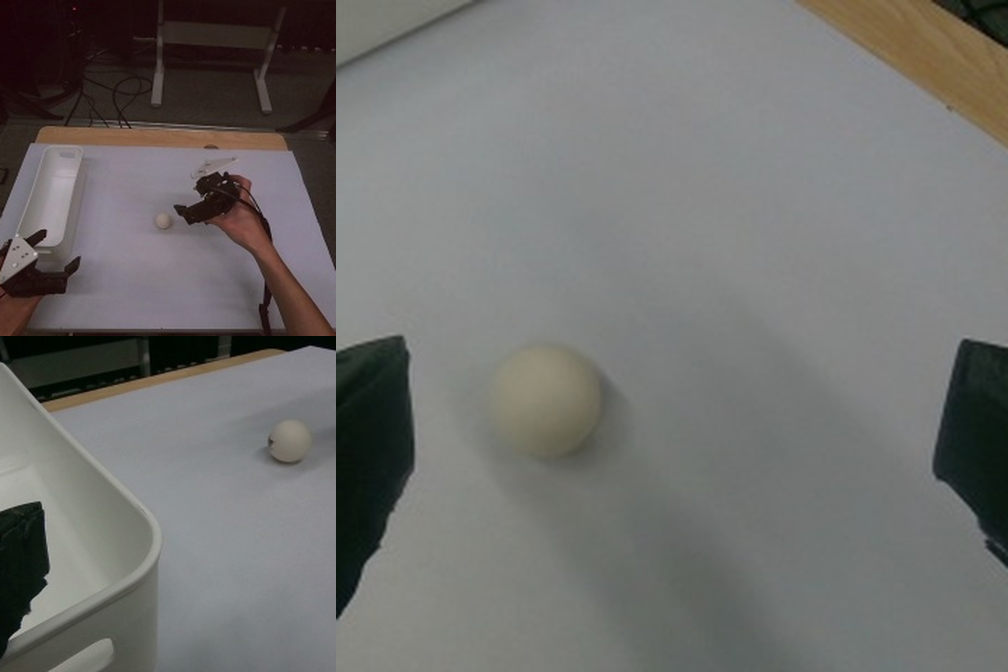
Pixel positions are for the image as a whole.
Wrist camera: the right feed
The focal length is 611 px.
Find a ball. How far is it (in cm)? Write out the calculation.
Location: (544, 402)
Opposite edges: (494, 374), (598, 426)
Apparent size = √((598 - 494)² + (426 - 374)²) = 116 px
True size ≈ 4.0 cm
Depth = focal length · true size / apparent size = 611 · 4.0 / 116 = 21.1 cm
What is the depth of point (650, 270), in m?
0.265
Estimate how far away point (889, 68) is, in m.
0.329
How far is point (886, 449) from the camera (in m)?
0.234
